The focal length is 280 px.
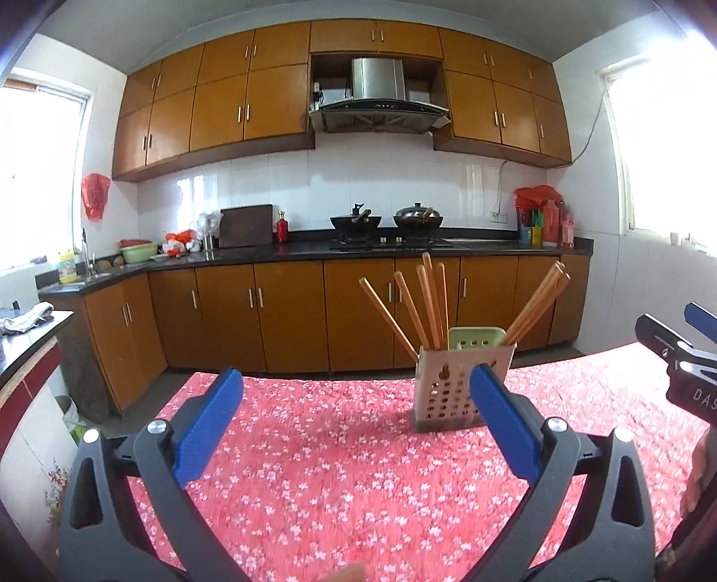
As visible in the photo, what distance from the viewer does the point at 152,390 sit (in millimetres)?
1256

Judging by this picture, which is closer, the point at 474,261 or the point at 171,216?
the point at 474,261

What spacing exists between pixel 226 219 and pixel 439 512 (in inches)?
78.68

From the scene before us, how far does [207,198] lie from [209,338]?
107.0 centimetres

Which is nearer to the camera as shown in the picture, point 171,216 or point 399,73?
point 399,73

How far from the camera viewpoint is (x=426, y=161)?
180.4 centimetres

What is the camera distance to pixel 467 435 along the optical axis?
0.335 metres

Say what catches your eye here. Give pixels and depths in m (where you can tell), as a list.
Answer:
- side counter (27, 331)
- dark counter (403, 246): 1.464 m
- beige perforated utensil holder (456, 384): 0.329 m
- red floral tablecloth (340, 469): 0.290 m

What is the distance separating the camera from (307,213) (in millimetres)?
1852

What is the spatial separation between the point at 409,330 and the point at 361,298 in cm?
33.0

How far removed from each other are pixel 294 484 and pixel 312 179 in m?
1.860

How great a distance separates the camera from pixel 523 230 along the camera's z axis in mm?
1794

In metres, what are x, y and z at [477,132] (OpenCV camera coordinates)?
(0.765, -1.022, 1.427)

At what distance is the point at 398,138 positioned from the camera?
175.7 cm

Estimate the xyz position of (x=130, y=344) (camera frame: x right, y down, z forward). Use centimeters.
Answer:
(-126.7, 28.9, 112.8)

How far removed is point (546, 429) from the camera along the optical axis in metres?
0.061

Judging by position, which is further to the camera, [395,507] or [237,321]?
[237,321]

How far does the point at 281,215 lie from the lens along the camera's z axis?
1.811 m
